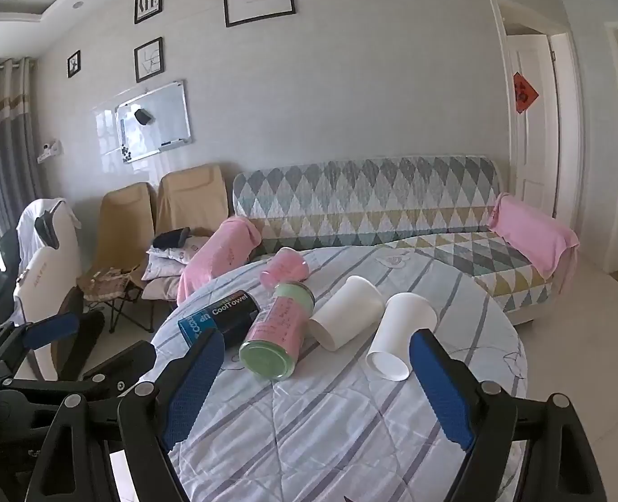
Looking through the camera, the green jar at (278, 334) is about 0.295 m away.
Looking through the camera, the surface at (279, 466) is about 0.200 m away.
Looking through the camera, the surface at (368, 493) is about 0.164 m away.
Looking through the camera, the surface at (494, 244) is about 1.209 m away.
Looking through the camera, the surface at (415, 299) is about 0.304 m away.
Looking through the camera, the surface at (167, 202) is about 1.600 m away.
